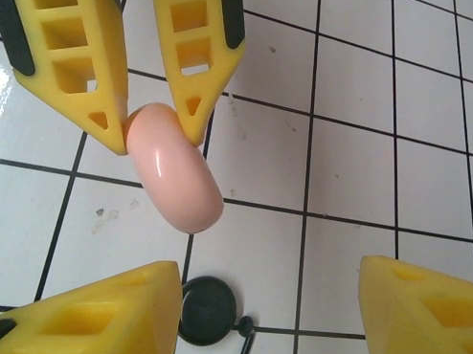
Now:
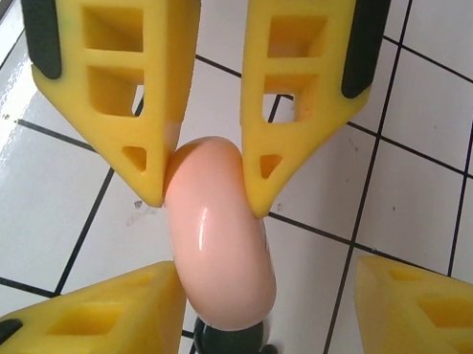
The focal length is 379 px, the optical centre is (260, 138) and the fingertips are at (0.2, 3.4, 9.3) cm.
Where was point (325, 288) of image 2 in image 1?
[287, 256]
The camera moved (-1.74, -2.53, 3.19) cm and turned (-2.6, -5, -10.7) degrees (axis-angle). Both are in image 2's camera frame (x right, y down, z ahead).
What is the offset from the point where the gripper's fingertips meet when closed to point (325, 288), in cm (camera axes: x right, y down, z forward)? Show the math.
Same point in image 1: (287, 256)
Lens distortion: small
Without the rotation = (287, 256) rotated by (2.6, 5, 10.7) degrees = (299, 244)
Parallax in y = 244 − 288 = -44 px
Pixels from centre = 244 − 138 = 106 px
Depth = (focal length × move down − pixels from centre × move ahead) ÷ parallax = (379 × (-2.53) − 106 × 3.19) ÷ (-44) = (-958.87 − 338.14) ÷ (-44) = -1297.01 ÷ (-44) = 29.5 cm
Right of the camera = (x − centre x) × depth ÷ focal length = (325 − 260) × 29.5 ÷ 379 = 5.1 cm
Down from the camera = (y − centre y) × depth ÷ focal length = (288 − 138) × 29.5 ÷ 379 = 11.7 cm
Offset = (right, down, depth) − fingertips = (5.1, 11.7, 29.5) − (0.2, 3.4, 9.3) = (4.9, 8.3, 20.2) cm
Is that point where the fingertips would close? no
